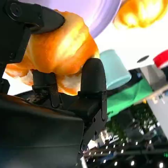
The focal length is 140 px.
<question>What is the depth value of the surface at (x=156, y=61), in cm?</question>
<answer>60.3cm</answer>
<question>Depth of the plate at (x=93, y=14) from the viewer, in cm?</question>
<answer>23.0cm</answer>
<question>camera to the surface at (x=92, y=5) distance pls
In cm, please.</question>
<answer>21.5cm</answer>
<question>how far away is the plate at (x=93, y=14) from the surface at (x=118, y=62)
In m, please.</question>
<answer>0.165m</answer>
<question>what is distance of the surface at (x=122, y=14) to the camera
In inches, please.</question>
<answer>9.4in</answer>
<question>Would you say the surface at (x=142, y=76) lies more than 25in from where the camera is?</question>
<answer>yes</answer>
